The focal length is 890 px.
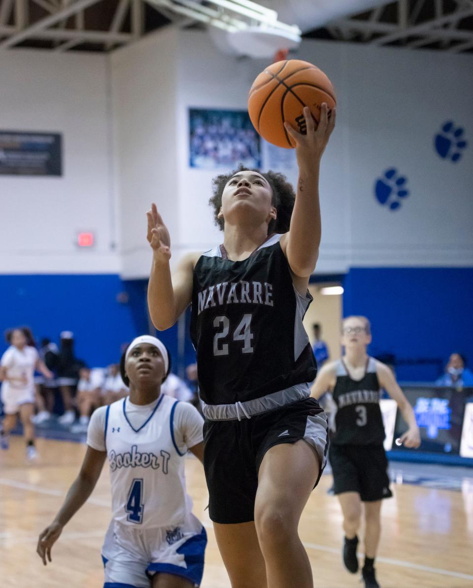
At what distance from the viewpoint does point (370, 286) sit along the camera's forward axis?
725 inches

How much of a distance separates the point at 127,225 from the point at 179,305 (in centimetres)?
1590

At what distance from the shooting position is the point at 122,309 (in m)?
19.5

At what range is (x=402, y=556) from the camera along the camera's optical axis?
6.83 m

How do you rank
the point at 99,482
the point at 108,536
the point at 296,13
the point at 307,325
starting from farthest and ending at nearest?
the point at 307,325 > the point at 296,13 > the point at 99,482 > the point at 108,536

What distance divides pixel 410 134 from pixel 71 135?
7266 mm

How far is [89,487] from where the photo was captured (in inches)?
167

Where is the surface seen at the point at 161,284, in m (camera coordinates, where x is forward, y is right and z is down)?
(3.10, -0.26, -0.03)

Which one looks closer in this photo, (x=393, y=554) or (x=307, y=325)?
(x=393, y=554)

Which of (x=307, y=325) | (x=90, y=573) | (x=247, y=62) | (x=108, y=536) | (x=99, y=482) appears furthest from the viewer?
(x=307, y=325)

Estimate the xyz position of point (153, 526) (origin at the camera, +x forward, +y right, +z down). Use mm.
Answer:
(4098, -382, 1078)

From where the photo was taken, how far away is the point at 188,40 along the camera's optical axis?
56.2 ft

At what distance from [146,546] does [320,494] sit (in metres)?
5.96

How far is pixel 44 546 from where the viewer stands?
3.99 metres

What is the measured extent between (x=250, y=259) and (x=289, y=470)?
0.79 metres

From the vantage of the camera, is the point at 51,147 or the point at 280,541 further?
the point at 51,147

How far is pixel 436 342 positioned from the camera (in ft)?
62.4

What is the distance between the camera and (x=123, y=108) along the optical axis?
62.2ft

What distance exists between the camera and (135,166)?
18531mm

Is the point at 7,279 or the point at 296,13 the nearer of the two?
the point at 296,13

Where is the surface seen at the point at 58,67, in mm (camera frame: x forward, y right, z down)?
(19031, -3816, -4880)

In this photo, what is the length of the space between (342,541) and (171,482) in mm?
3666

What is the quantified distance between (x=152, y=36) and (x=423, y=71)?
591cm
